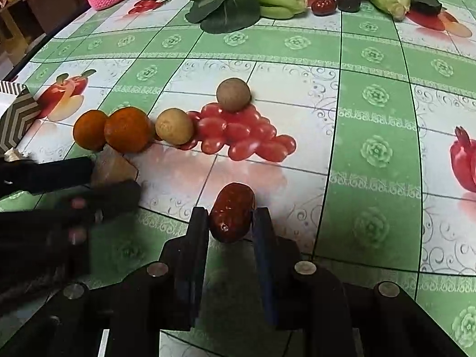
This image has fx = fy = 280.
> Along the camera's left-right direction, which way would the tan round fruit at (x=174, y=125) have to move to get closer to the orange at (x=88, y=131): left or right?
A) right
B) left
B
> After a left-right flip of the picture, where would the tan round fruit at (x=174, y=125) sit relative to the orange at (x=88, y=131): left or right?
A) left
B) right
A
